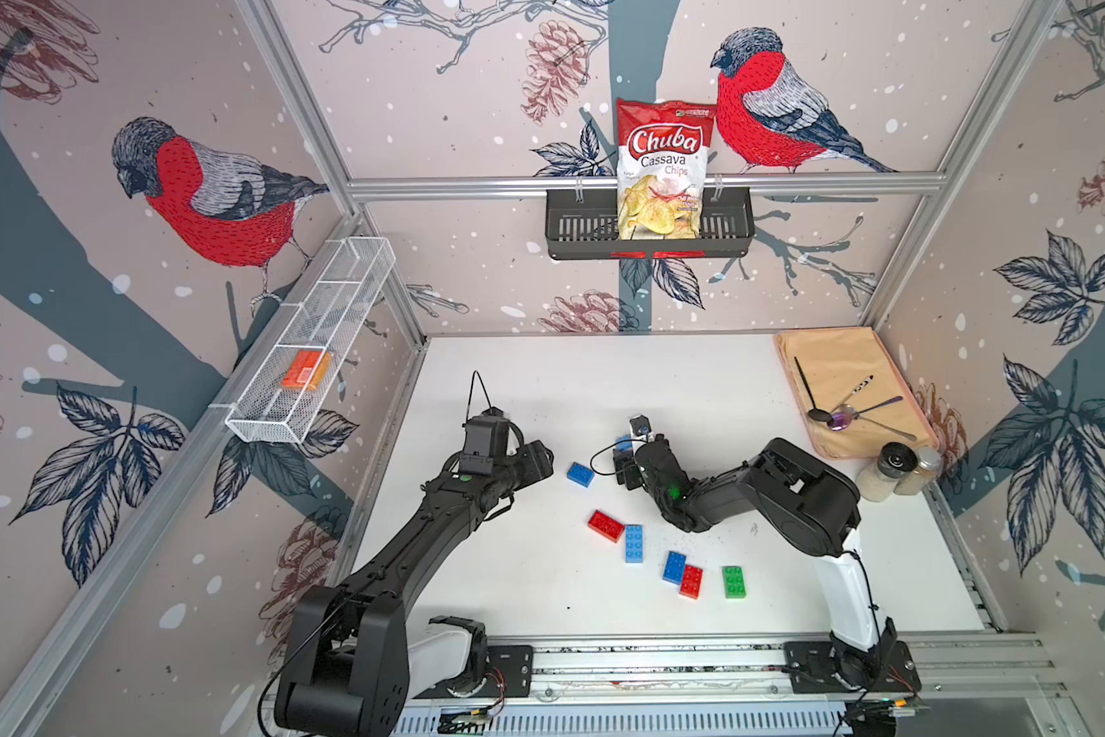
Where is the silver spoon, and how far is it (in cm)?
(851, 409), 105.3 cm
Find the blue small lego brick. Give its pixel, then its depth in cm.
(674, 569), 83.4 cm
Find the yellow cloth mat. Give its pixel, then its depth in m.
(858, 398), 1.088 m
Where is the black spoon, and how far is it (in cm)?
(816, 414), 106.3 cm
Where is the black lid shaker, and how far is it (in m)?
(899, 451), 0.869 m
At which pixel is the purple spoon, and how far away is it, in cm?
(839, 422), 104.8 cm
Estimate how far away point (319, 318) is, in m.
0.830
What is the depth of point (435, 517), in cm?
55.6
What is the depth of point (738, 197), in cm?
94.9
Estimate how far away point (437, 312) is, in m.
1.235
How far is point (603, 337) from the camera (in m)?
1.275
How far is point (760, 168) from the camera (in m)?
0.968
